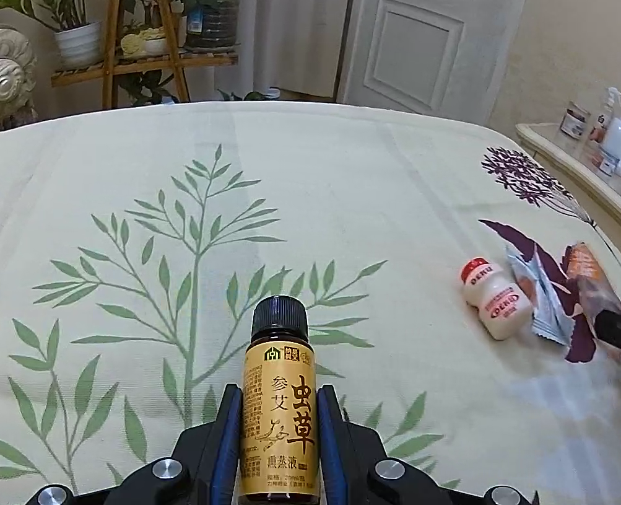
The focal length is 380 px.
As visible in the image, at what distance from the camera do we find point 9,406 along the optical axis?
0.352 ft

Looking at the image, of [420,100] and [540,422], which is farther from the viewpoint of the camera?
[420,100]

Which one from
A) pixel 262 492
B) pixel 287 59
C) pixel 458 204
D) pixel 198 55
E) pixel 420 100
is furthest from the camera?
pixel 287 59

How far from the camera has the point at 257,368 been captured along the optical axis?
111 mm

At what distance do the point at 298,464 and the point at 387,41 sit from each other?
2.063m

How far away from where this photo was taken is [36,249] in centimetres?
17.3

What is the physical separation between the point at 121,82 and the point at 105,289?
3.744 ft

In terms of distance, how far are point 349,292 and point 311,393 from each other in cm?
8.0

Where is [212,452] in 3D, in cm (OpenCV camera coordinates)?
(-2.2, 4.5, 7.7)

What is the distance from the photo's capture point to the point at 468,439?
131 millimetres

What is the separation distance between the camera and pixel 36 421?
10.7 centimetres

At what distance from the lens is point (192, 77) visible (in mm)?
1378

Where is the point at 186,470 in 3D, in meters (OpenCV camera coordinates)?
(-0.025, 0.045, 0.067)

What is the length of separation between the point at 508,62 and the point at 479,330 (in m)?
1.609

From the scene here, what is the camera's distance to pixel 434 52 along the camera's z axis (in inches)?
61.54

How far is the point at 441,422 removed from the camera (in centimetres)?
13.6

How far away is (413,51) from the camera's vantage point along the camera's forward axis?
1651 mm

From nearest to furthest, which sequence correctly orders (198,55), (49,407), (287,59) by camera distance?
1. (49,407)
2. (198,55)
3. (287,59)

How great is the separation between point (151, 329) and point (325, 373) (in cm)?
7.5

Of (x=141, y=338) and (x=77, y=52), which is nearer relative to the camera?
(x=141, y=338)

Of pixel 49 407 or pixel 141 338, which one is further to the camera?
pixel 141 338

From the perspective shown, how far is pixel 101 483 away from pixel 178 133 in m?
0.261

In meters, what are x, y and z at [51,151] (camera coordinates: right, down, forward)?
(-0.209, -0.091, 0.255)
